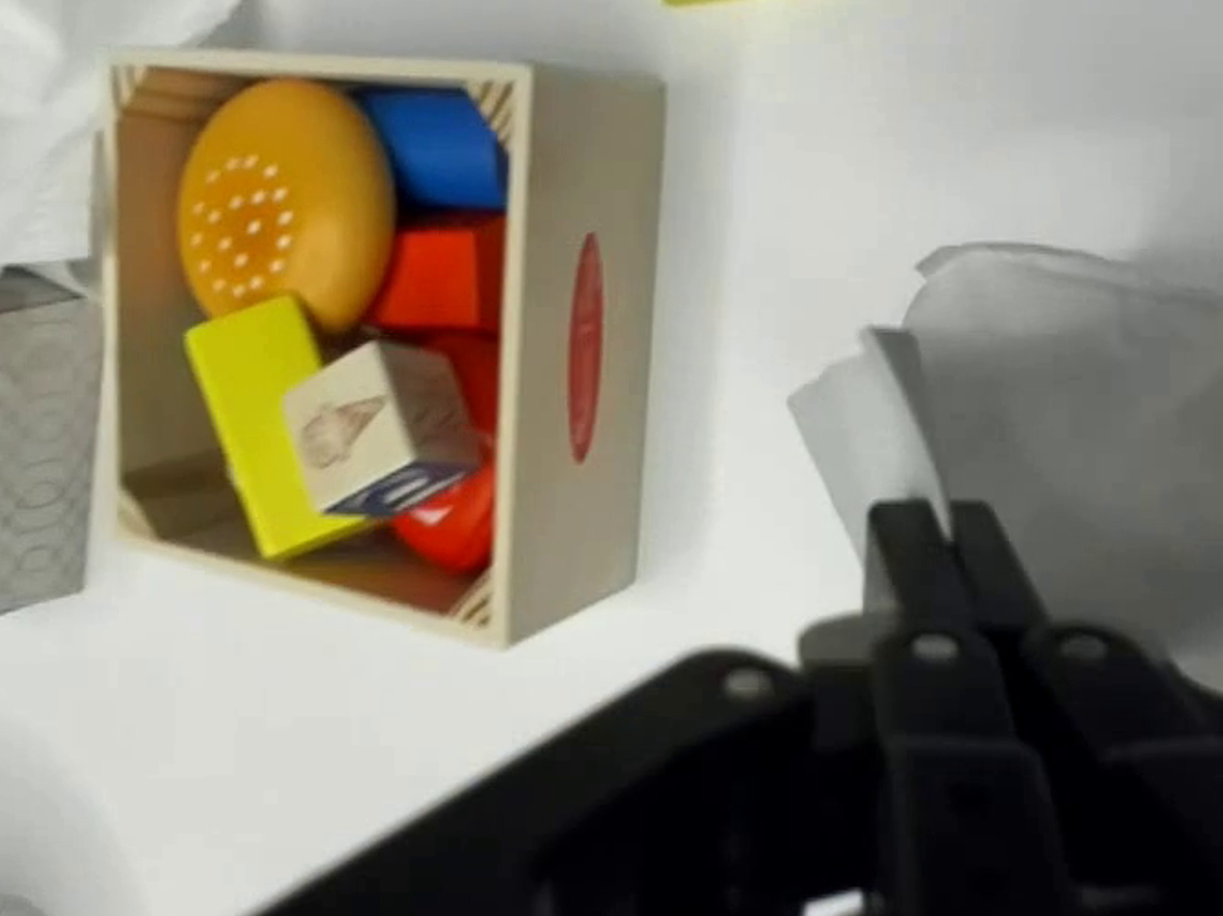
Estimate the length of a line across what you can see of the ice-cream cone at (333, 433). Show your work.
Physical size ≈ 2.1 cm
Endpoints: (309, 458), (371, 396)
Apparent size = √((371 − 309)² + (458 − 396)²) = 88 px
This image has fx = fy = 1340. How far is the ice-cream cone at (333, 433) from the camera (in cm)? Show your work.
Depth = focal length × physical size ÷ apparent size = 1340 × 2.1 ÷ 88 = 32.0 cm
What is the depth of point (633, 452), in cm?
35.3
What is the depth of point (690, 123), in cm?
33.9
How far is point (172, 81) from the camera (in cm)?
34.3
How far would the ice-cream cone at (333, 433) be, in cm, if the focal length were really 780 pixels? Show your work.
Depth = focal length × physical size ÷ apparent size = 780 × 2.1 ÷ 88 = 18.6 cm
